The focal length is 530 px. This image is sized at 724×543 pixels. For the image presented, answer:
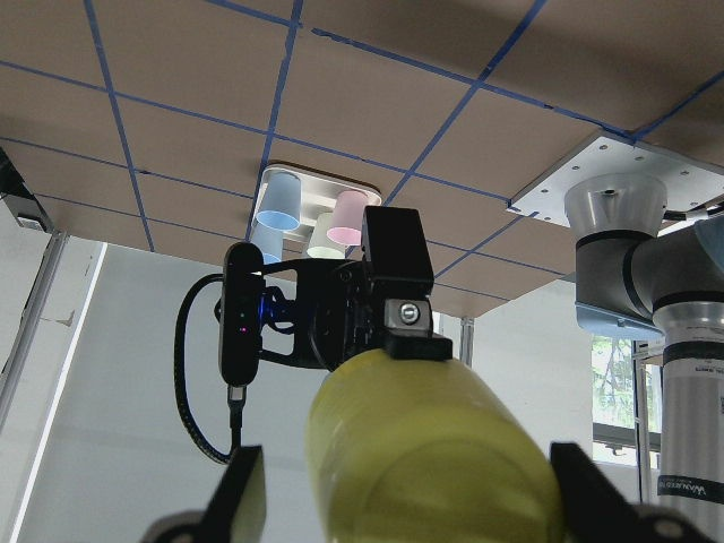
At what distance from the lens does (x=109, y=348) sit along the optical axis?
2244mm

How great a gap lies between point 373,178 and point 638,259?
1.434 ft

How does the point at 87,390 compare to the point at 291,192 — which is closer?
the point at 291,192

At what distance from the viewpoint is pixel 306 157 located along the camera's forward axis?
0.884 meters

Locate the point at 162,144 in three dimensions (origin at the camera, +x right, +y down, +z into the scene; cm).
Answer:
(-34.6, -21.8, 90.1)

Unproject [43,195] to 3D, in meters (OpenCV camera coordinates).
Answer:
(-0.710, -0.169, 1.161)

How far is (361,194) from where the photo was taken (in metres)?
0.958

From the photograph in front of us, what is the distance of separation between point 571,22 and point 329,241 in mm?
607

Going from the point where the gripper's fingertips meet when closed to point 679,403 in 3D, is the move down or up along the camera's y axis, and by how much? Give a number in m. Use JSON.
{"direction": "down", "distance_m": 0.092}

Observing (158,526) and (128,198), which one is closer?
(158,526)

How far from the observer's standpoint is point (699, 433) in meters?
0.570

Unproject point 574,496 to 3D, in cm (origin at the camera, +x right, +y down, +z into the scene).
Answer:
(4.7, 5.0, 11.7)

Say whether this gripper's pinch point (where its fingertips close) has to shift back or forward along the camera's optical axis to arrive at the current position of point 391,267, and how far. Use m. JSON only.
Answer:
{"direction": "forward", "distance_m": 0.072}

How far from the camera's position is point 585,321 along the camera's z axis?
0.790 m

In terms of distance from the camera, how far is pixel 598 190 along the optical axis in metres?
0.815

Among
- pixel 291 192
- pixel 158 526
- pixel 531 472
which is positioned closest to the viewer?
pixel 158 526

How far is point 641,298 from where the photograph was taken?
71.2 cm

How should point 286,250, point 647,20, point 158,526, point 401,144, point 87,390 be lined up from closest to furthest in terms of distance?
point 158,526
point 647,20
point 401,144
point 286,250
point 87,390

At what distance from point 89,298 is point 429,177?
1.922 meters

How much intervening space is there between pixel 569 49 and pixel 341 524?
0.610 m

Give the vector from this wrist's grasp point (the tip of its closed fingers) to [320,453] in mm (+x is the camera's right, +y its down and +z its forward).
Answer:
(-25, -1, 4)

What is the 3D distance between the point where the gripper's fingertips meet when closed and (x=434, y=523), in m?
0.025

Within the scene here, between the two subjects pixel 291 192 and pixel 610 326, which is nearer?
pixel 610 326

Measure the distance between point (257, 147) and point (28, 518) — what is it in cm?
198.4

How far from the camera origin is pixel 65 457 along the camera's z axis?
2106mm

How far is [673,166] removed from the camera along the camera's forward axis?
0.771 meters

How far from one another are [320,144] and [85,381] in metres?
1.861
